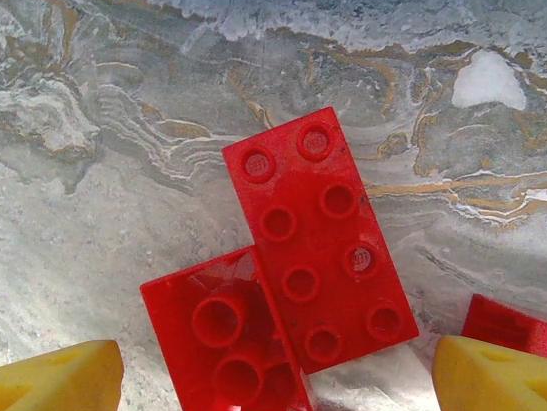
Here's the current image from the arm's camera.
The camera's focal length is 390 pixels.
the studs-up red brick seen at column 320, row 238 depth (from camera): 101 mm
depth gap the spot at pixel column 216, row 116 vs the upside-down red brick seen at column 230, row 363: 22 mm
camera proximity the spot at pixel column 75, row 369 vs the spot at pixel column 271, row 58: the spot at pixel column 75, row 369
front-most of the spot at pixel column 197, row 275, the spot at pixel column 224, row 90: the spot at pixel column 197, row 275
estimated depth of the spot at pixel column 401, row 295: 100 mm
